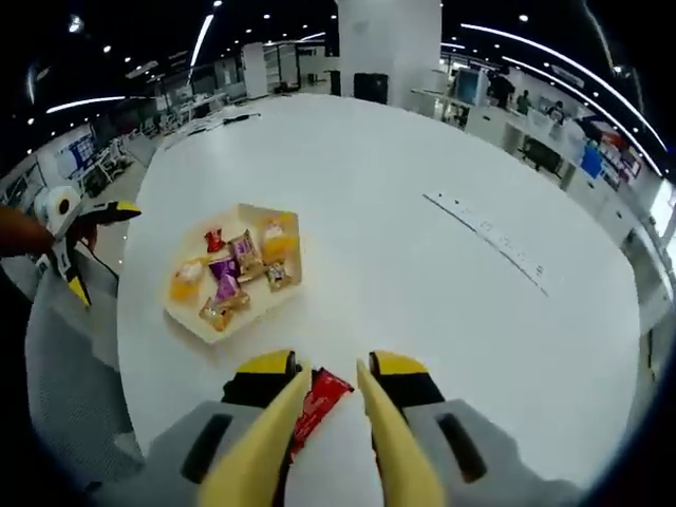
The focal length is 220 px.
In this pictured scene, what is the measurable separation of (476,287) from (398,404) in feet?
0.793

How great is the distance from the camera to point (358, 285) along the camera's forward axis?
10.17 inches

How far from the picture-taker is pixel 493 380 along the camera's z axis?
164 mm

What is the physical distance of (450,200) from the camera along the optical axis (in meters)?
0.369

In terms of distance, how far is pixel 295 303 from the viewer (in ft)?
0.805

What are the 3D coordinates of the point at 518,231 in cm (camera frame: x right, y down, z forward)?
(34.1, -4.5, 30.9)

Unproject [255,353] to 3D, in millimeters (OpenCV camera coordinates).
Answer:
(-83, 102, 206)

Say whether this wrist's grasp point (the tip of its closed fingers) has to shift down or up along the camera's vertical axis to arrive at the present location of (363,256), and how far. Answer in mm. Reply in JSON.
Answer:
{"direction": "up", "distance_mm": 55}

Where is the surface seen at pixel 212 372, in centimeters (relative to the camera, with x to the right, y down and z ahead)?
(-13.1, 12.5, 18.8)

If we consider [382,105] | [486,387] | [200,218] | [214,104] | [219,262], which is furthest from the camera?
[214,104]

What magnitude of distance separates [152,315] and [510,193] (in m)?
0.739

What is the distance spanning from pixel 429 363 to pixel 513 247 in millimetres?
258

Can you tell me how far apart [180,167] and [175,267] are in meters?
0.538

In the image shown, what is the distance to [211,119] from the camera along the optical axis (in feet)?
3.300

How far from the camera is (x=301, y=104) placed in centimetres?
104.7

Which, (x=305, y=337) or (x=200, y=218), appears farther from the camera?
(x=200, y=218)

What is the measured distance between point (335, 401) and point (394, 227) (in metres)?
0.248

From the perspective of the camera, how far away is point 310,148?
1.778ft

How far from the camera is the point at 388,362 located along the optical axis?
0.092m

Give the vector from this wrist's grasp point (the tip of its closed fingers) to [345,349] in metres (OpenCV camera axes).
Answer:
(-0.001, 0.038, 0.080)

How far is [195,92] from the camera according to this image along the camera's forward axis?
12.441ft

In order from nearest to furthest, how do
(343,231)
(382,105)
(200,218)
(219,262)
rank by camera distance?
1. (219,262)
2. (343,231)
3. (200,218)
4. (382,105)

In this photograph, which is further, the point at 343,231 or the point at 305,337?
the point at 343,231

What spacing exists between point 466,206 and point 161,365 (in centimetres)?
53.8

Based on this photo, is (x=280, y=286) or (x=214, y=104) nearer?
(x=280, y=286)

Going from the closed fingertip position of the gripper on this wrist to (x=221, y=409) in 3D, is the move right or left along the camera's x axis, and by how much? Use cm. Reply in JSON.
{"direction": "left", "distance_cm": 4.9}

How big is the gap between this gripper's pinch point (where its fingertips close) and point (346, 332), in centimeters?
9.5
